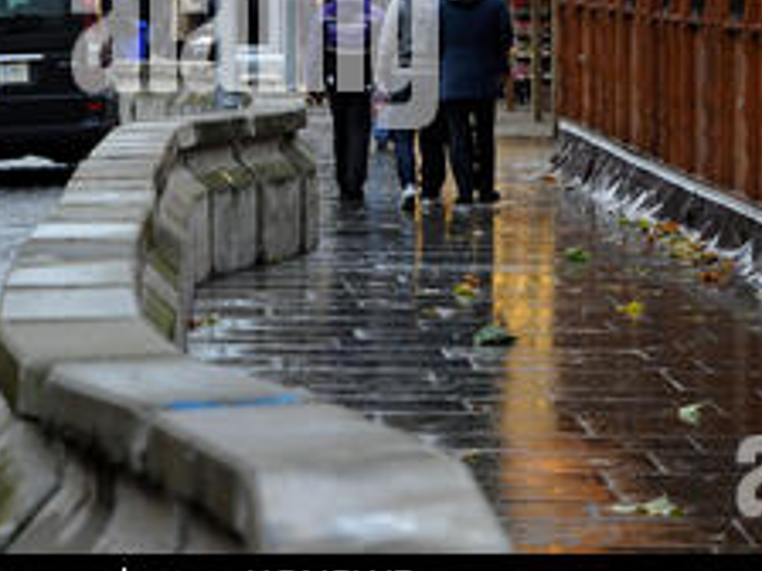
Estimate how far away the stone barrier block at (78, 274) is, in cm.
778.9
